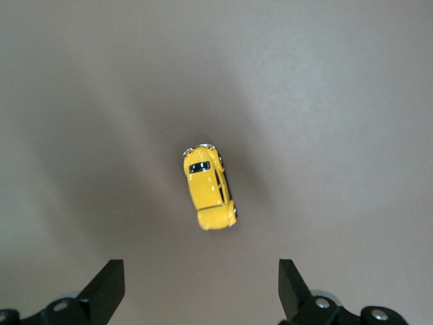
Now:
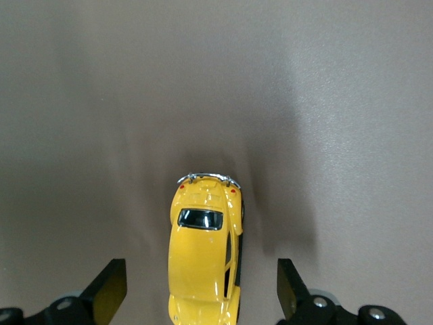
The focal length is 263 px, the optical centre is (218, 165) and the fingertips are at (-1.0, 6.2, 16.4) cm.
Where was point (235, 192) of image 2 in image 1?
[213, 150]
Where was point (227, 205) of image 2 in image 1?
[211, 157]
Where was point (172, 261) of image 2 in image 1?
[192, 192]
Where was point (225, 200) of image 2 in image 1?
[209, 155]
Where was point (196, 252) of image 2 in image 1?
[202, 183]
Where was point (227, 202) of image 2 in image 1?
[210, 156]
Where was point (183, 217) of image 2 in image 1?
[190, 169]
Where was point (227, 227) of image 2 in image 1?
[213, 167]
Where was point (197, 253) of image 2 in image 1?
[203, 183]
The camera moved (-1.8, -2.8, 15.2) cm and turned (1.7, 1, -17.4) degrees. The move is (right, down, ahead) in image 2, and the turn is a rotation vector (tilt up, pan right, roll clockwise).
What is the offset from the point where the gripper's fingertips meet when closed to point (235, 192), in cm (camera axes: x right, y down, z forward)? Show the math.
Match in image 1: (213, 150)
Lens distortion: small
With the camera's turn undone = (213, 150) rotated by (-1.7, -1, 17.4) degrees = (212, 156)
Shift in y = 156 - 192 = -36 px
Pixels from centre = 156 - 165 = -9 px
Depth = (focal length * move down - pixels from centre * move ahead) / shift = (263 * (-2.8) - (-9) * 15.2) / (-36) = (-736.4 - (-136.8)) / (-36) = -599.6 / (-36) = 16.7 cm
Right of the camera = (x - centre x) * depth / focal length = (235 - 218) * 16.7 / 263 = 1.1 cm
Down from the camera = (y - centre y) * depth / focal length = (192 - 165) * 16.7 / 263 = 1.7 cm
From the fingertips = (right, down, depth) - fingertips = (1.1, 1.7, 16.7) - (-1.0, 6.2, 16.4) = (2.1, -4.5, 0.3) cm
Between the fingers? no
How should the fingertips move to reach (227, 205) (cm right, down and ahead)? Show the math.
Match in image 1: (211, 157)
Lens distortion: small
With the camera's turn undone = (211, 157) rotated by (-1.7, -1, 17.4) degrees = (208, 162)
Shift in y = 162 - 205 = -43 px
Pixels from centre = 162 - 165 = -3 px
Depth = (focal length * move down - pixels from centre * move ahead) / shift = (263 * (-2.8) - (-3) * 15.2) / (-43) = (-736.4 - (-45.6)) / (-43) = -690.8 / (-43) = 16.1 cm
Right of the camera = (x - centre x) * depth / focal length = (227 - 218) * 16.1 / 263 = 0.6 cm
Down from the camera = (y - centre y) * depth / focal length = (205 - 165) * 16.1 / 263 = 2.4 cm
From the fingertips = (right, down, depth) - fingertips = (0.6, 2.4, 16.1) - (-1.0, 6.2, 16.4) = (1.6, -3.8, -0.3) cm
Between the fingers? no
